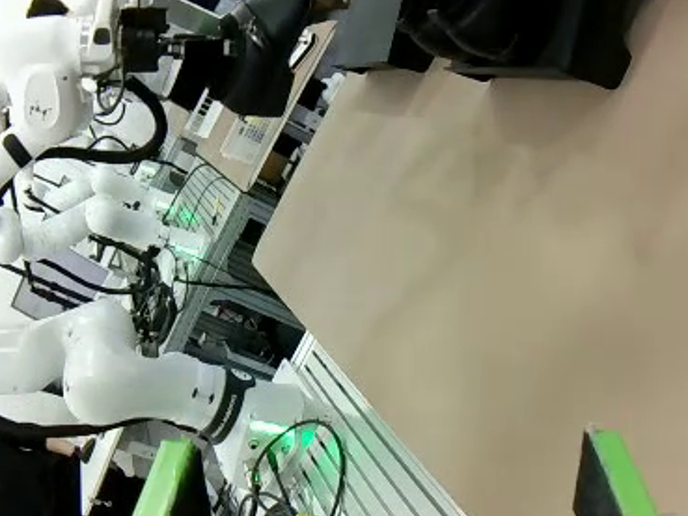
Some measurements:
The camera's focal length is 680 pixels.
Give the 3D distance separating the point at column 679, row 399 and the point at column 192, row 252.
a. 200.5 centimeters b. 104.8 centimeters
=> a
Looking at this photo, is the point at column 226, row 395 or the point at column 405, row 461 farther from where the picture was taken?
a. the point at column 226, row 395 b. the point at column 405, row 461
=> a
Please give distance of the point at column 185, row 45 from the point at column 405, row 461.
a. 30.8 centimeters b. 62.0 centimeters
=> b
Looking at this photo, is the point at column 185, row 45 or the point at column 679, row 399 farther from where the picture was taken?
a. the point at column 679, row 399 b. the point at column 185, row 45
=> b
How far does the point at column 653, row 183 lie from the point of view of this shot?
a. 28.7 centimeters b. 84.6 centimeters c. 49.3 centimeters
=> c
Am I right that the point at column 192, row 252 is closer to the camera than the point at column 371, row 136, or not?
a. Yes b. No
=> b
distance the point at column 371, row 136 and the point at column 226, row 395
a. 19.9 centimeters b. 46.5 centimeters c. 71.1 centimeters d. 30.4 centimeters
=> b
